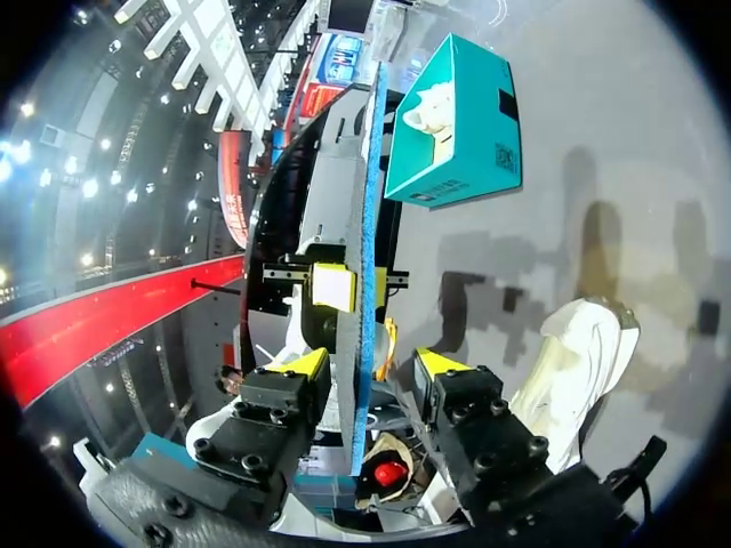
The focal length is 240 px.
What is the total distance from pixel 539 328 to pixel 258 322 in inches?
110.65

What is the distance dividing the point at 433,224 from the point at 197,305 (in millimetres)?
6922

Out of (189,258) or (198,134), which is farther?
(189,258)

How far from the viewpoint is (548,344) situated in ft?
0.566

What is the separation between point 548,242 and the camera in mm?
270

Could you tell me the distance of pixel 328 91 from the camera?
18.367 feet

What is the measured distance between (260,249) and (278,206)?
0.515 meters

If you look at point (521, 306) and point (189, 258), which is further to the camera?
point (189, 258)

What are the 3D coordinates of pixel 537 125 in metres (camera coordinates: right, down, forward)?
(0.270, -0.223, 0.275)

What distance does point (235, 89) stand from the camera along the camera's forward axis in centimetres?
476.3

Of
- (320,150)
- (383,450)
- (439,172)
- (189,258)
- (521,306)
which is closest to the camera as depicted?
(521,306)

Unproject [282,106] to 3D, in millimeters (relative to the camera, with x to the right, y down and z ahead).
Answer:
(-2603, -4613, 5740)

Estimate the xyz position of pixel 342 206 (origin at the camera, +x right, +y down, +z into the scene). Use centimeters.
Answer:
(-30.7, -60.7, 253.4)

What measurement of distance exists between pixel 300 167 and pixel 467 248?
94.20 inches

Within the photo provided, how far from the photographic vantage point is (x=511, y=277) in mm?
343

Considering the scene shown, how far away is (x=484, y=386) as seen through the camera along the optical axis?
72 mm

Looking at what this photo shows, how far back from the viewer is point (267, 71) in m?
5.234

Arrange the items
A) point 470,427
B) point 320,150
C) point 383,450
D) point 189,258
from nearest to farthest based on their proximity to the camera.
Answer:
point 470,427 < point 383,450 < point 320,150 < point 189,258

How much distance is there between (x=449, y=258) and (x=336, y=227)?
2.109 m

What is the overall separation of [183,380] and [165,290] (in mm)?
2854

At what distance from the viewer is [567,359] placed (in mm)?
177

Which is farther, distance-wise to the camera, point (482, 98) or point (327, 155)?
point (327, 155)

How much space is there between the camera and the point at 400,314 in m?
0.814
